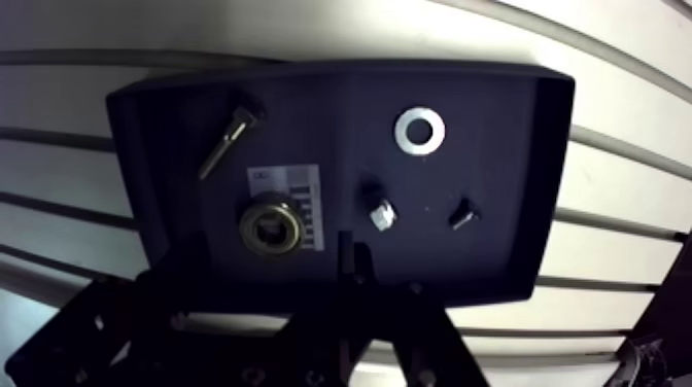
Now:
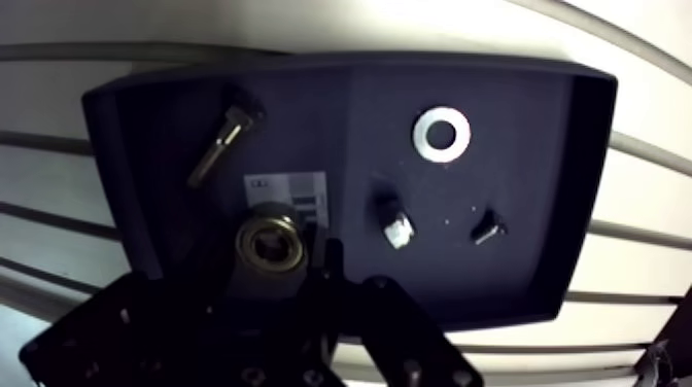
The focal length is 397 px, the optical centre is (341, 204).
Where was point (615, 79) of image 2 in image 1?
[573, 80]
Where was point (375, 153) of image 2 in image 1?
[361, 148]
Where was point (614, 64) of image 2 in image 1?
[575, 66]
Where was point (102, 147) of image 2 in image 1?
[123, 143]
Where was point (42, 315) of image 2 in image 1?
[54, 302]
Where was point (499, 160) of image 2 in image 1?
[472, 153]
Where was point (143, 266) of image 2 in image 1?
[156, 249]
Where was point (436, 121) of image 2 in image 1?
[414, 120]
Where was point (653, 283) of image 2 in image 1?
[627, 270]
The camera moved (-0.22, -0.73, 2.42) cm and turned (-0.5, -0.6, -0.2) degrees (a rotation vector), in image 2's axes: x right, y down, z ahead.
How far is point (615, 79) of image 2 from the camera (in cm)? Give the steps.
In image 1: (573, 80)
Lens distortion: too large to triangulate
Estimated depth ≈ 12.0 cm
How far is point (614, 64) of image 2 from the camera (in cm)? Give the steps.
In image 1: (575, 66)
Lens distortion: too large to triangulate
Estimated depth ≈ 14.5 cm
